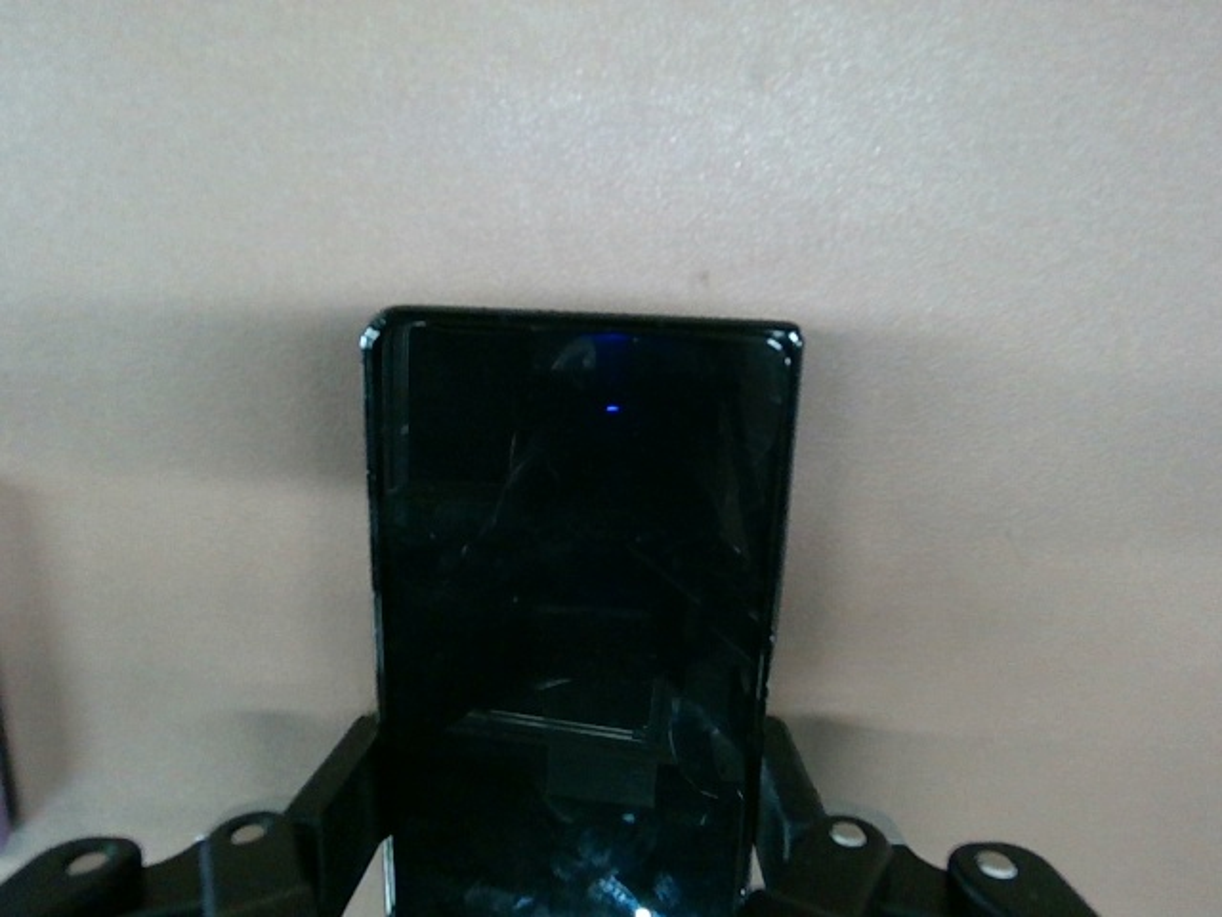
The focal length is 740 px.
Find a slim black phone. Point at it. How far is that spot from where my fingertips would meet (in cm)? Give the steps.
Where the fingertips would meet: at (570, 746), depth ≈ 16.4 cm
Slim black phone: at (579, 472), depth ≈ 11.8 cm
Ahead = object depth - fingertip depth = 11.8 - 16.4 = -4.6 cm
Right of the fingertips ≈ 0.4 cm
Down from the fingertips ≈ -6.1 cm
Total distance = √(ahead² + right² + down²) = √((-4.6)² + 0.4² + (-6.1)²) = 7.7 cm
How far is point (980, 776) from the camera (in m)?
0.147
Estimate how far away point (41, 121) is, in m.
0.117
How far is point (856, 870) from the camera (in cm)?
10.0
